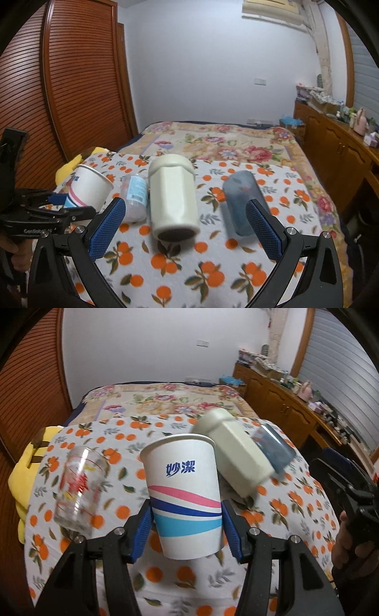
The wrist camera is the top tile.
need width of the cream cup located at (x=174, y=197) The estimated width of the cream cup located at (x=174, y=197) is 7.0 centimeters.
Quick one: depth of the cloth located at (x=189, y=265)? From the viewpoint of this photo, the cloth located at (x=189, y=265) is 17.0 centimeters away.
